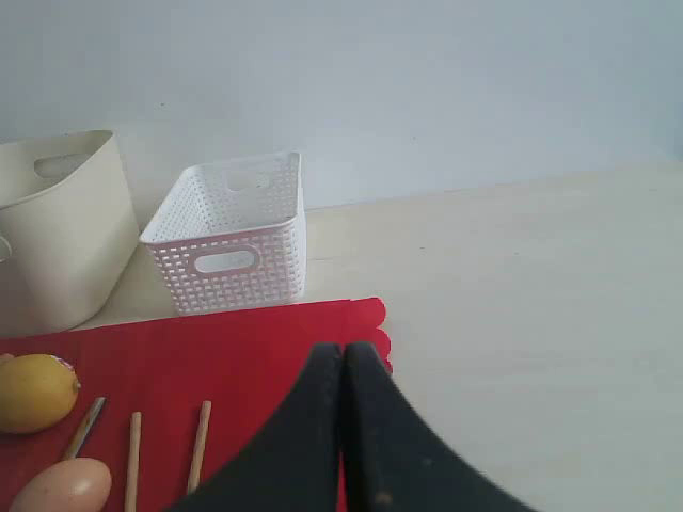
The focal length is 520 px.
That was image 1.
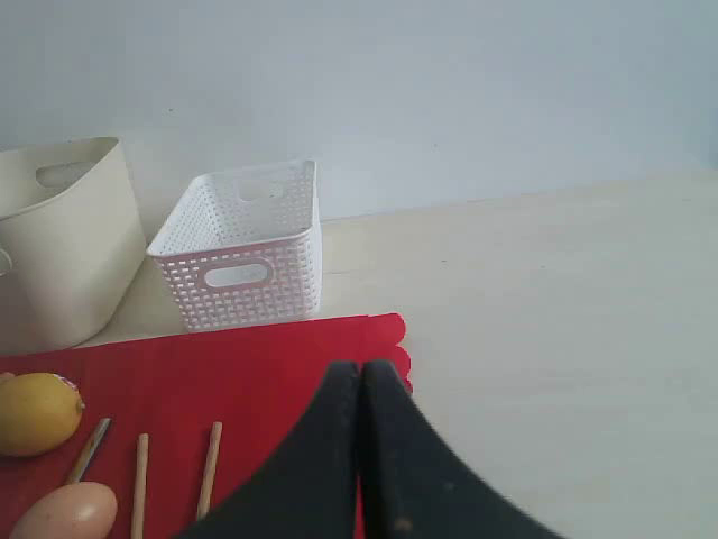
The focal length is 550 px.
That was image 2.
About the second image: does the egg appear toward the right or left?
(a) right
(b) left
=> (b)
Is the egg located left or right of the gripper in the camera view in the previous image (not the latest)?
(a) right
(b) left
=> (b)
